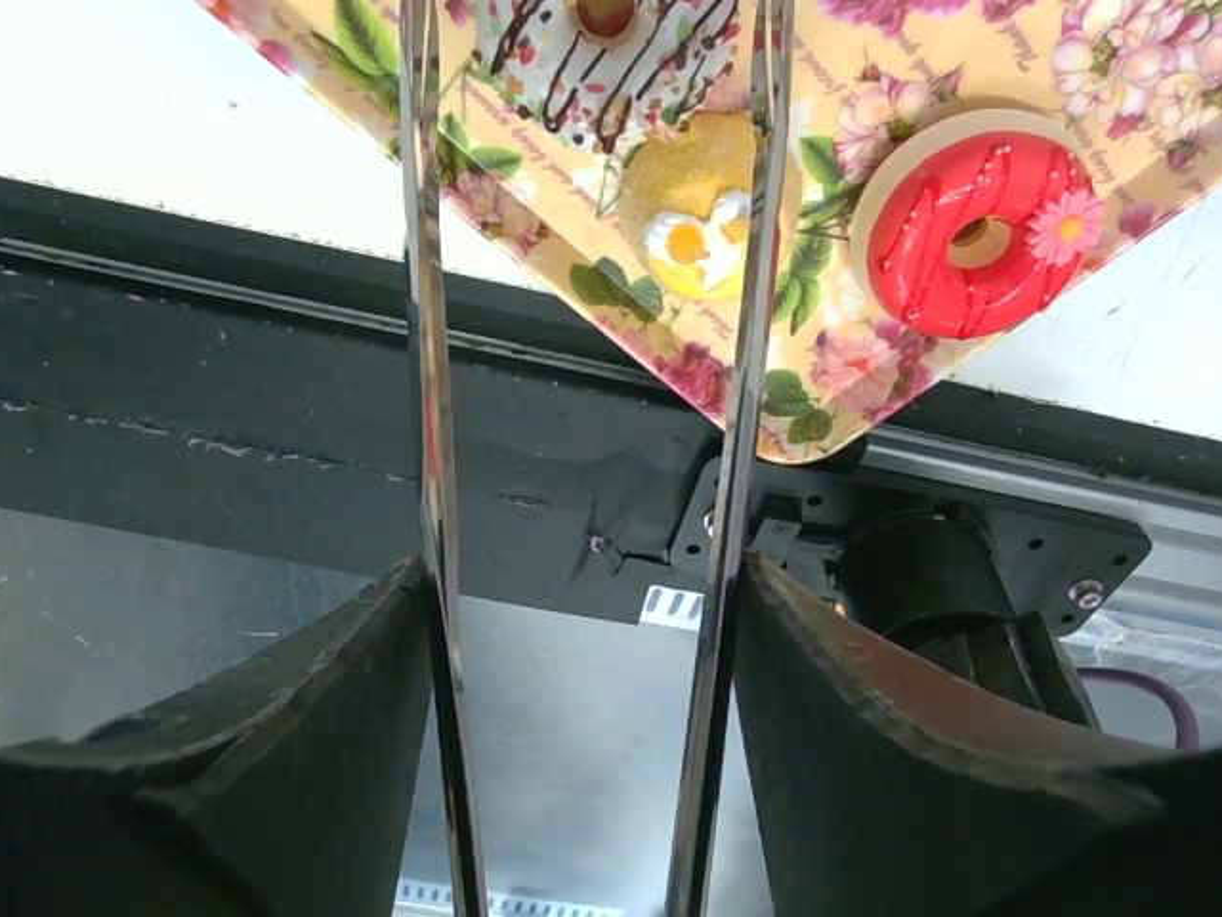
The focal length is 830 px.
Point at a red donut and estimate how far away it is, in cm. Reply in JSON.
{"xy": [1007, 172], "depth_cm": 22.2}
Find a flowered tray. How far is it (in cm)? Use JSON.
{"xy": [1175, 81], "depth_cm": 23.4}
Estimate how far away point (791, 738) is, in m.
0.103
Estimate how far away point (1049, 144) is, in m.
0.221
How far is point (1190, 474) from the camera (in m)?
0.347
